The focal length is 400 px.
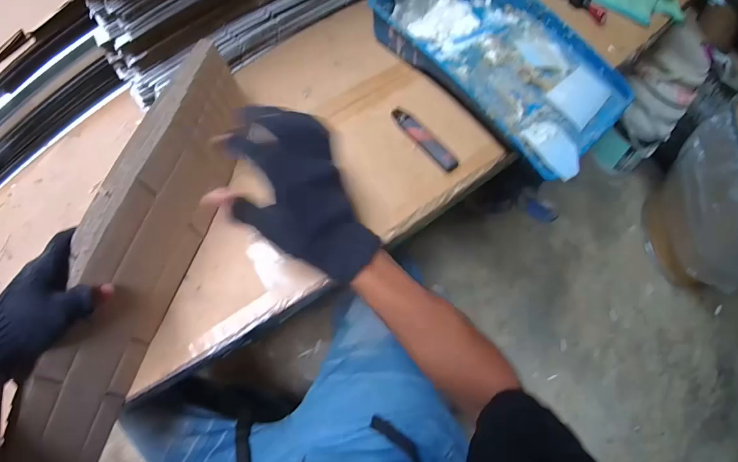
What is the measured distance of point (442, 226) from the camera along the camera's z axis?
134.4 cm

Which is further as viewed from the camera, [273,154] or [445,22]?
[445,22]

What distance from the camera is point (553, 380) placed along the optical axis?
112.8 centimetres

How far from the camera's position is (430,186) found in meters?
0.48

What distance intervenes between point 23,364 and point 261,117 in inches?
12.56

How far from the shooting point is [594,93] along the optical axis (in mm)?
513

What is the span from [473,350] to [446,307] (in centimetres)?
5.1

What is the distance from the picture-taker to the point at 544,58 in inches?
20.81

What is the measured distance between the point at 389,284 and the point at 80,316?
28.8 centimetres

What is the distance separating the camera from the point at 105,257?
0.32 meters

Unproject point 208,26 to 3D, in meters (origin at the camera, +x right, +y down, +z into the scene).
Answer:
(-0.216, -0.305, 0.502)

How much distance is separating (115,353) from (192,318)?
0.330 feet

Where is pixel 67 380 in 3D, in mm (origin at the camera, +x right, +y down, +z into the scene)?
(-282, 148, 288)

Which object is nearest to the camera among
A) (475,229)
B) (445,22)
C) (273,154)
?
(273,154)

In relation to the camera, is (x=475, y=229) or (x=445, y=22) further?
(x=475, y=229)

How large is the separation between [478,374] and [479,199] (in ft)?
3.48

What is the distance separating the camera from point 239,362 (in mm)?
1151

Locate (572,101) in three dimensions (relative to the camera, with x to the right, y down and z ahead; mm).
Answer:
(302, -178, 501)

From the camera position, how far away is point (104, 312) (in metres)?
0.32

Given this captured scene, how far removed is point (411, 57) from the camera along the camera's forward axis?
53.9 cm

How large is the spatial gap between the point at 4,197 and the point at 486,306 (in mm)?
1310

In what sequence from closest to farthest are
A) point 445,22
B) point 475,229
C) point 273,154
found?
1. point 273,154
2. point 445,22
3. point 475,229
